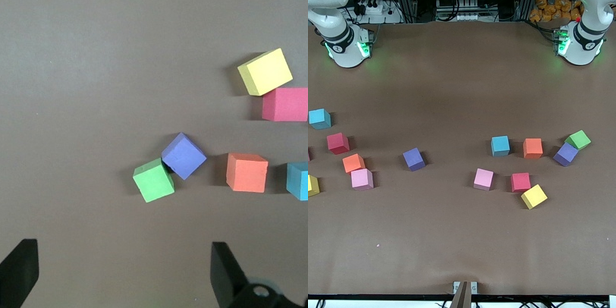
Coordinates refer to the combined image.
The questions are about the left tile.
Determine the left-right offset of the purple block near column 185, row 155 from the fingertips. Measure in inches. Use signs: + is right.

3.4

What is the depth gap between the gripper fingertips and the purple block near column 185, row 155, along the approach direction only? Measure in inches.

15.2

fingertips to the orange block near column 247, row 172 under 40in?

Yes

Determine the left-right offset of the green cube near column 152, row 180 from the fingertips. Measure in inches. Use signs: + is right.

1.1

